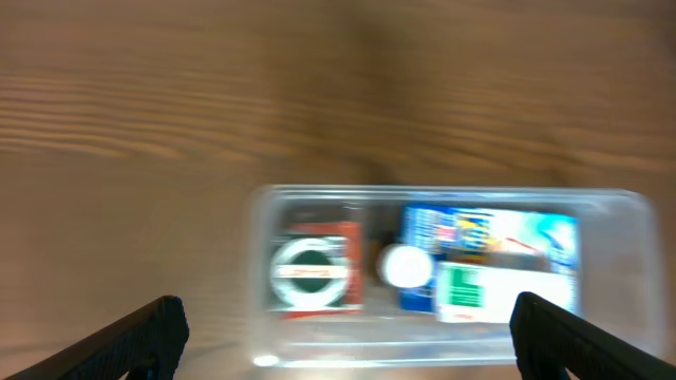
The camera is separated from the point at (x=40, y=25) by 13.9 inches.
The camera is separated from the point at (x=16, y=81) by 13.6 inches.
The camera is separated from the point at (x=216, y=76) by 14.3 inches.
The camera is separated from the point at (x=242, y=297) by 13.4 inches.
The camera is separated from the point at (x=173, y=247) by 13.4 inches.
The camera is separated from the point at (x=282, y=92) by 14.4 inches.
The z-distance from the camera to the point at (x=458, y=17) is 15.4 inches.
